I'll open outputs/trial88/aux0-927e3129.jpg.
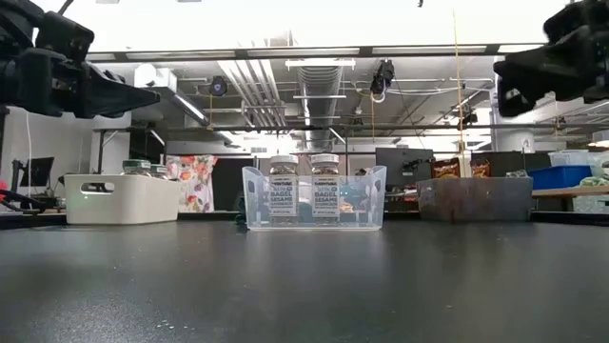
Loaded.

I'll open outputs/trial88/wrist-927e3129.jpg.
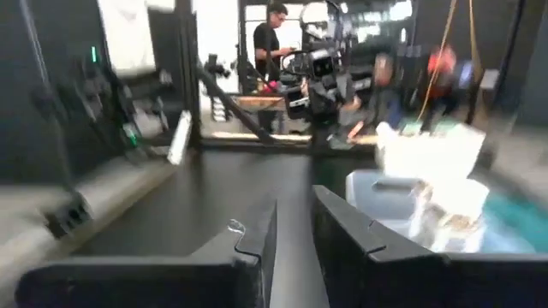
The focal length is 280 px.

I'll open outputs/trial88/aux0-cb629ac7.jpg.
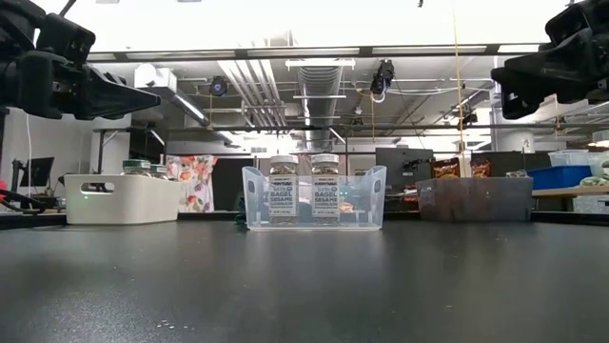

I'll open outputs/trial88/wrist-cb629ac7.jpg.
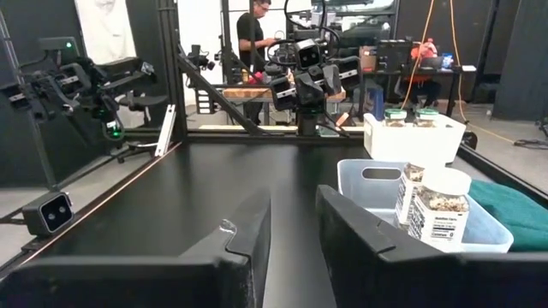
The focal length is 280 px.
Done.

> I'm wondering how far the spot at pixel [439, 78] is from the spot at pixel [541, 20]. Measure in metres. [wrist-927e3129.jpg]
Roughly 1.17 meters
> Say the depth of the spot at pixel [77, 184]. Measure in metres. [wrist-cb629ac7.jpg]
Roughly 2.47 meters
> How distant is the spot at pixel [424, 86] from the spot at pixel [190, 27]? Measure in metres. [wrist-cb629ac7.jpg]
Roughly 3.01 meters
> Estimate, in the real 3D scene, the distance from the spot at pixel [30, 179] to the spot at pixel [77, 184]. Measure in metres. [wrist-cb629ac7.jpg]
Roughly 0.33 meters
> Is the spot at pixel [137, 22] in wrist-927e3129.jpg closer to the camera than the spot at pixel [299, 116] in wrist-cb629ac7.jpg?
No
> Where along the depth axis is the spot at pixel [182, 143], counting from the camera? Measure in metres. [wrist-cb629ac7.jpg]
Roughly 0.79 meters
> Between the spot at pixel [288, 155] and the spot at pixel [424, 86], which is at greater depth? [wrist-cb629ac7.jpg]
The spot at pixel [424, 86]
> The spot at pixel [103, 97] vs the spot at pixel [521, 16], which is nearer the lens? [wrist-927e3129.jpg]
The spot at pixel [103, 97]
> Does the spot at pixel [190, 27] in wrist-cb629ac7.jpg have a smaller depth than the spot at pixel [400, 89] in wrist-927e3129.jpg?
Yes
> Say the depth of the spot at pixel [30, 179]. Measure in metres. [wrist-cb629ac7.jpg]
Roughly 2.31 meters
